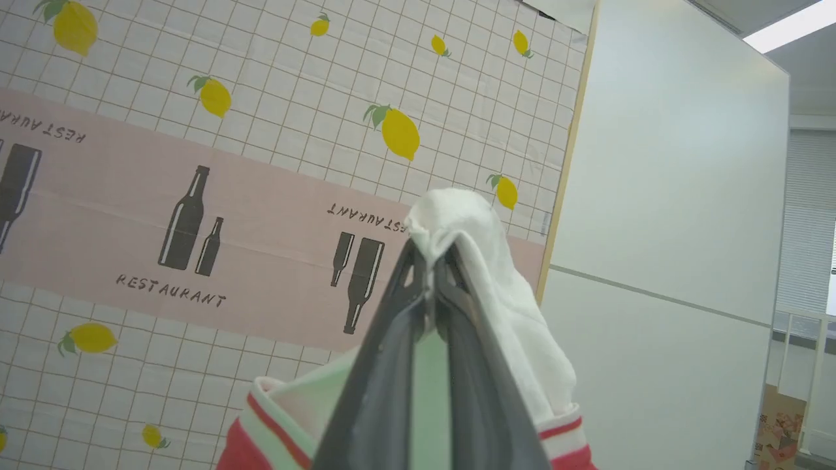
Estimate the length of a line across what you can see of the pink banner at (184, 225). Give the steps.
True size ≈ 28.0 cm
Edge pixels: (158, 315), (207, 147)
Size in the image = √((207 - 158)² + (315 - 147)²) = 175 px
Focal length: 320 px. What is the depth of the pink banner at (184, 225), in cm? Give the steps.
Depth = focal length × true size / size in the image = 320 × 28.0 / 175 = 51.2 cm
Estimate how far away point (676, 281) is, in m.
0.838
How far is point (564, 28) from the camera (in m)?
0.715
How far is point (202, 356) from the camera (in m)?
0.506
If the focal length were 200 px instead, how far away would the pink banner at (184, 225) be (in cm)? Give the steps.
Depth = focal length × true size / size in the image = 200 × 28.0 / 175 = 32.0 cm
